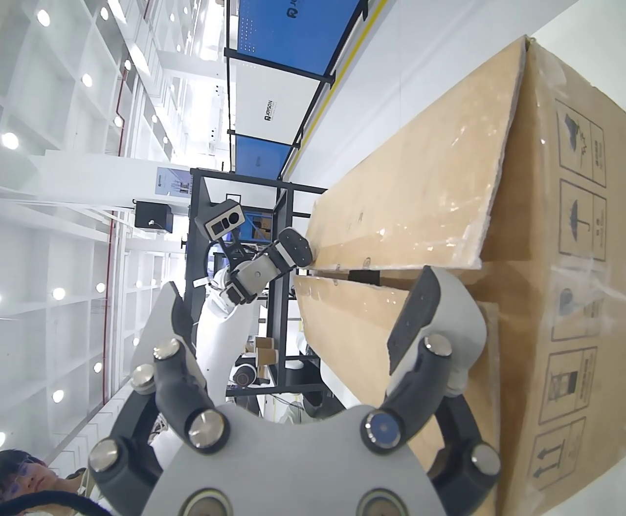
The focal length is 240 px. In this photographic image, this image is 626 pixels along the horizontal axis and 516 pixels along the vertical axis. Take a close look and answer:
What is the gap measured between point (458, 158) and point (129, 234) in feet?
18.27

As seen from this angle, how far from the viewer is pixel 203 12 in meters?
4.57

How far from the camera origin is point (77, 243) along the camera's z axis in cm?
377.0

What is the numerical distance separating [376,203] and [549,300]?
0.13 metres

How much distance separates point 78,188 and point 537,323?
4366 mm

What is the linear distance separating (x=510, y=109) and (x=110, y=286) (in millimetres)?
5728

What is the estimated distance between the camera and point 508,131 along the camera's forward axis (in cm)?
10.3

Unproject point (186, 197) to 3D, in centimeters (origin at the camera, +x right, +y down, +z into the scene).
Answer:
(-167.6, -81.6, 329.3)

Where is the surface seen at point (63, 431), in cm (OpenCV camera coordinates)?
(-383.5, 279.2, 340.6)

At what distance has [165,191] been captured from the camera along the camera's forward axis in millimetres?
3245

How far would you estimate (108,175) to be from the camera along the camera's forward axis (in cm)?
307.2

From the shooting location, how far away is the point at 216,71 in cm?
441.3

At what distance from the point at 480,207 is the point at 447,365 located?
7.8 centimetres

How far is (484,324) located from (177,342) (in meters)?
0.10

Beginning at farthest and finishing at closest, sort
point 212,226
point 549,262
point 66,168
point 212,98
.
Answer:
1. point 212,98
2. point 66,168
3. point 212,226
4. point 549,262

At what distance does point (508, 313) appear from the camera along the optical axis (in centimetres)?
10.4

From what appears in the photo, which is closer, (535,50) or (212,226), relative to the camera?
(535,50)

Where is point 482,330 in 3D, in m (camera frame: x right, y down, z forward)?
(0.059, 0.025, 0.075)

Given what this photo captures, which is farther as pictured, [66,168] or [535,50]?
[66,168]

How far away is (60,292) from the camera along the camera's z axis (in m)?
3.50

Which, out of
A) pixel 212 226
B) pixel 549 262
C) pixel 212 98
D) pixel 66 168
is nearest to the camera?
pixel 549 262

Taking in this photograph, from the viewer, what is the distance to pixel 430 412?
2.45 inches

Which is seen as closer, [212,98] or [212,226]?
[212,226]
